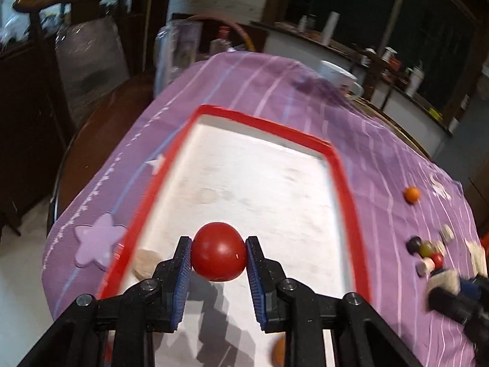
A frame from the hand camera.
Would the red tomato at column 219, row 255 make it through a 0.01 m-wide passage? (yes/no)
no
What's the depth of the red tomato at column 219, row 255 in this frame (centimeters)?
I'd estimate 10.5 cm.
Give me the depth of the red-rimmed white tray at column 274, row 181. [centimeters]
Approximately 25.3 cm.
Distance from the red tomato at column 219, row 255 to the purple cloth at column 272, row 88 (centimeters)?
Just about 38.4 cm.
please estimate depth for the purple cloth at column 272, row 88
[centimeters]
39.5 cm, roughly.
